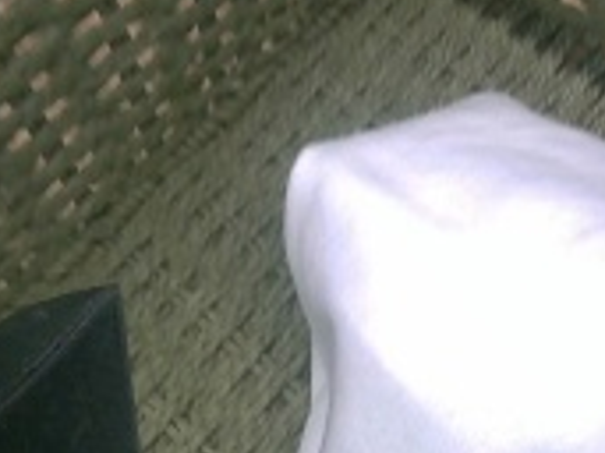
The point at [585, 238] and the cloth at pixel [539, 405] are 2.8 centimeters apart.
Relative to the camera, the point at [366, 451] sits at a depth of 10.9 centimeters.
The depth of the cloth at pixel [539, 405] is 10.0 centimeters.
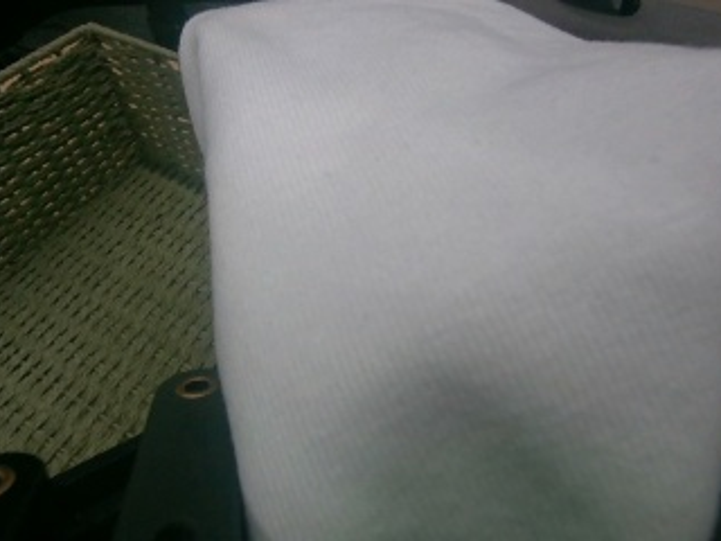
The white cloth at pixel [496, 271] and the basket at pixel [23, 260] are 40.5 centimeters apart.
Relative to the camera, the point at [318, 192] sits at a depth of 5.4 centimeters.
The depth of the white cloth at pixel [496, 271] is 4.8 centimeters.
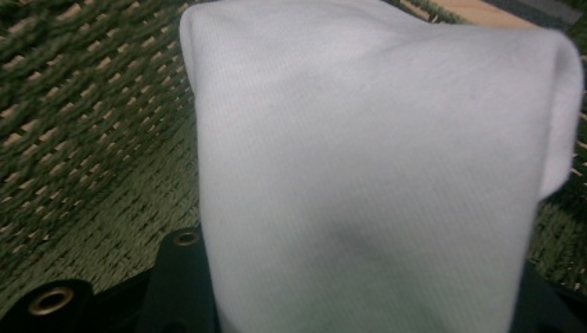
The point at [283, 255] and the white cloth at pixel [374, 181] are 2.0 centimeters apart.
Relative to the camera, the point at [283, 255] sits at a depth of 5.3 centimeters.
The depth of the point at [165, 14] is 16.0 centimeters.
